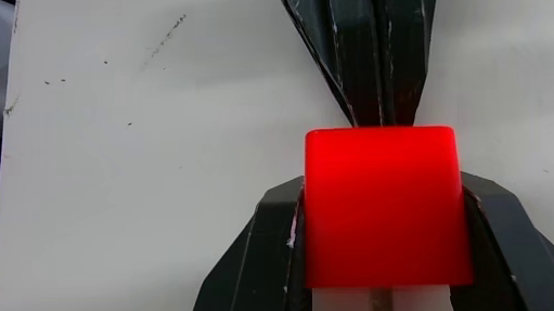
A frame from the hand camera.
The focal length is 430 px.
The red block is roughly 3 cm across.
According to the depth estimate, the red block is 8 cm from the camera.
